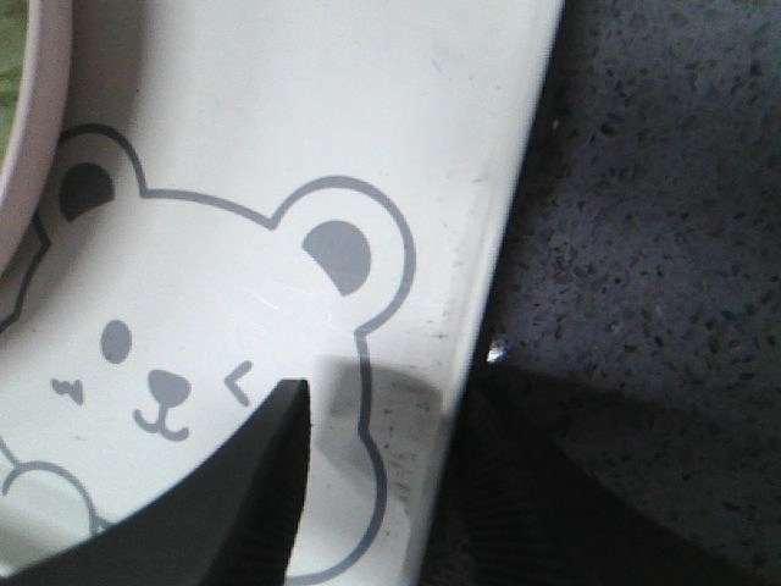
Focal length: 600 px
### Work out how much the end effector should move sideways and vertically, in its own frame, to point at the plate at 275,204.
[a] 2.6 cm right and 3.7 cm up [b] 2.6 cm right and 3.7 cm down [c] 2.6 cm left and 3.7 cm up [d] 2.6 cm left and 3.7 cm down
c

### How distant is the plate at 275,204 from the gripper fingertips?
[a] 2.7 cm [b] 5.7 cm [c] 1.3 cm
b

